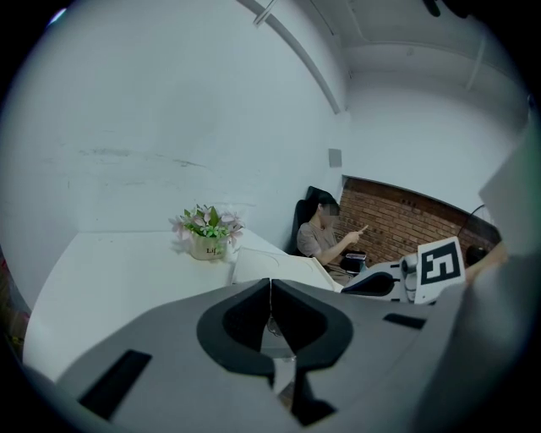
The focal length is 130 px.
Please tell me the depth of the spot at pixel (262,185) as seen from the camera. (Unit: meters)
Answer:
0.766 meters
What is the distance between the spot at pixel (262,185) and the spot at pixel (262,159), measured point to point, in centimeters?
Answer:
15.6 centimeters
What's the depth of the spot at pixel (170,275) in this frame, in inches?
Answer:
10.4 inches
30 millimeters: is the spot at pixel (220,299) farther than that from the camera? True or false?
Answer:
true
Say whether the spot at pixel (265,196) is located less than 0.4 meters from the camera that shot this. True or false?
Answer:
false
